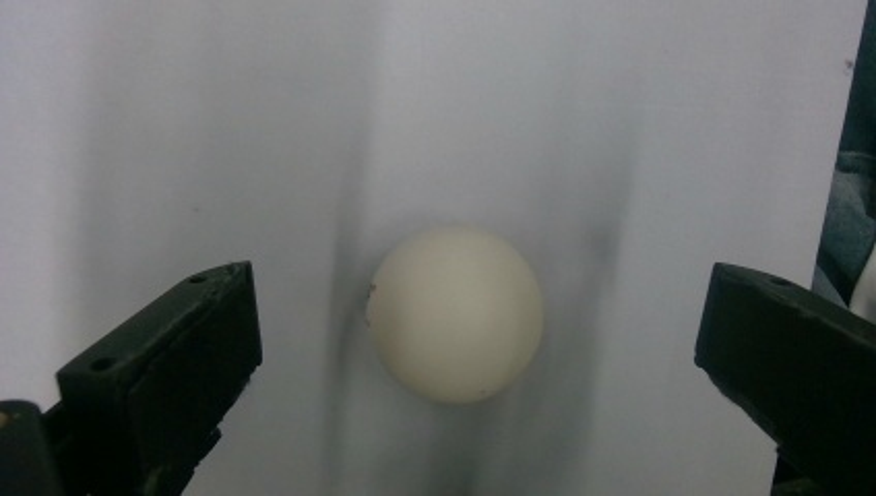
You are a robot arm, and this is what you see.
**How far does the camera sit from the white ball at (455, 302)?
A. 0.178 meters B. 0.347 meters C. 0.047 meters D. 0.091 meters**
D

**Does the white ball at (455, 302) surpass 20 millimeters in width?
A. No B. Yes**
B

